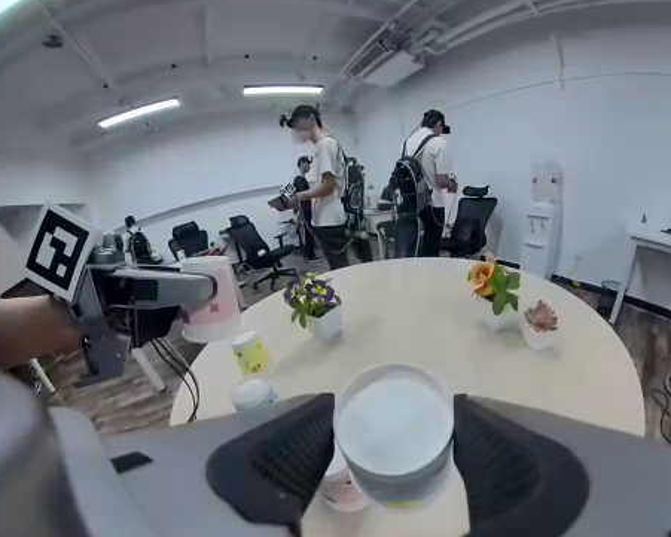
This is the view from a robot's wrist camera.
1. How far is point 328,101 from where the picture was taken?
4.32 m.
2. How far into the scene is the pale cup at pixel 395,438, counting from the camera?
0.07 m.
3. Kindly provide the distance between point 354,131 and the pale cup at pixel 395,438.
5.74 m.
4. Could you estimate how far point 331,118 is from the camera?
4.60 m.
